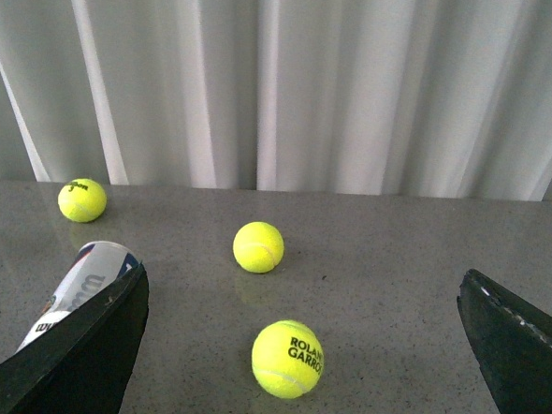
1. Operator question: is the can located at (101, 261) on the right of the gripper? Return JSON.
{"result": false}
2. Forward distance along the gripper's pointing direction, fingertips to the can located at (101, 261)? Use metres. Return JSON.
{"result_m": 0.234}
